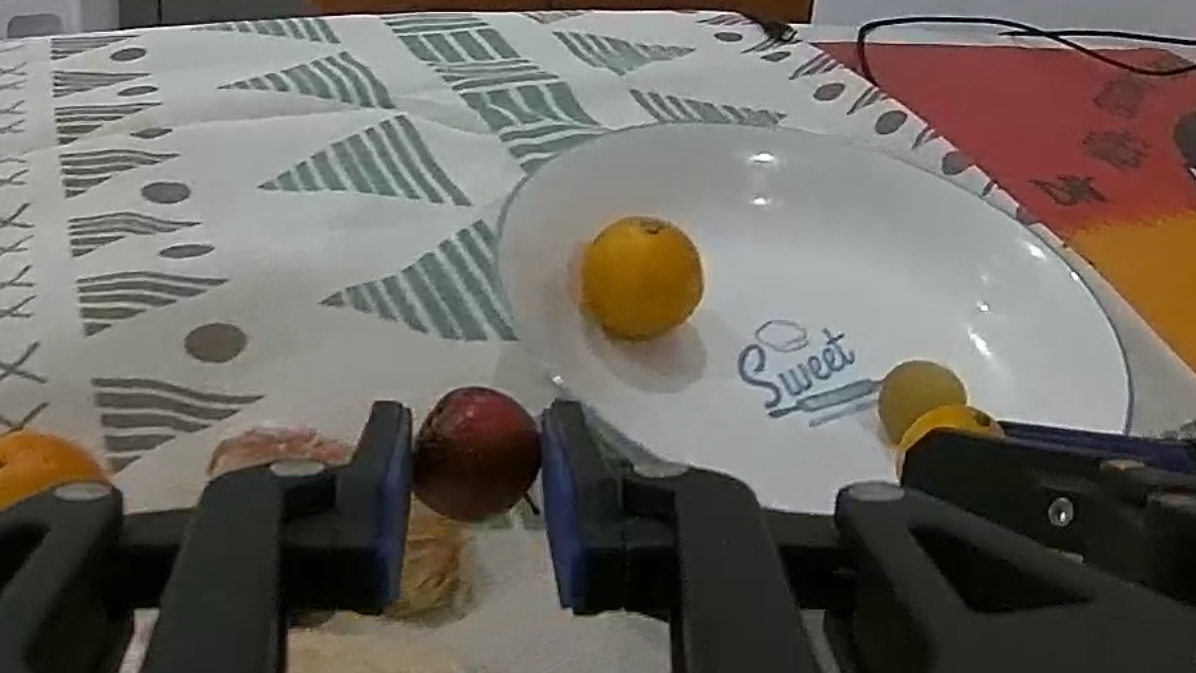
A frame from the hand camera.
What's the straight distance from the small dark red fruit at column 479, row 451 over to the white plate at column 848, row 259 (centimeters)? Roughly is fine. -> approx. 25 cm
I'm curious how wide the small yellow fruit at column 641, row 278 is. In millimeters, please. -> approx. 38 mm
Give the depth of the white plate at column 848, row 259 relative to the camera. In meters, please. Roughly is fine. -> approx. 0.35 m
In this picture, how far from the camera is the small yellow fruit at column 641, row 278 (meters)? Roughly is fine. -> approx. 0.29 m
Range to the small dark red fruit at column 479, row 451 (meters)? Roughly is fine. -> approx. 0.13 m
